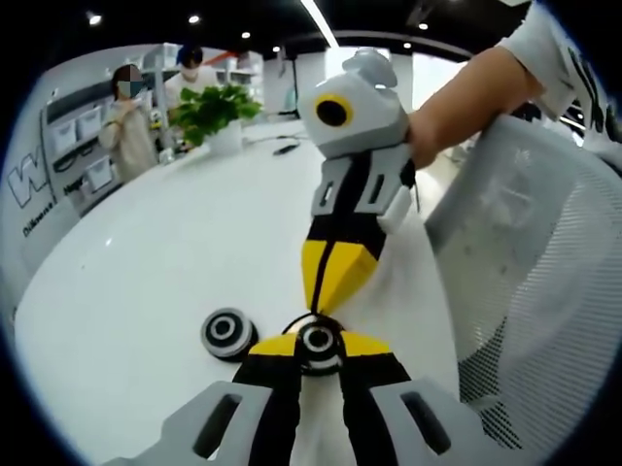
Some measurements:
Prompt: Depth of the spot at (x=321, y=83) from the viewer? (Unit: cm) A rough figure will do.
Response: 12

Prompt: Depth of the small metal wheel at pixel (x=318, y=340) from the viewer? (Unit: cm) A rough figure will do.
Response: 12

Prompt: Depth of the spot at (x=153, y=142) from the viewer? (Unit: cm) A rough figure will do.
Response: 172

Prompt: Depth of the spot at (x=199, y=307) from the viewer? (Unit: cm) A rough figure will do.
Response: 17

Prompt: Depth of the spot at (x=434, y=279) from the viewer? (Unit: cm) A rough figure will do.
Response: 18

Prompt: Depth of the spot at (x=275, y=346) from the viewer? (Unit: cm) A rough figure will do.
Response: 9

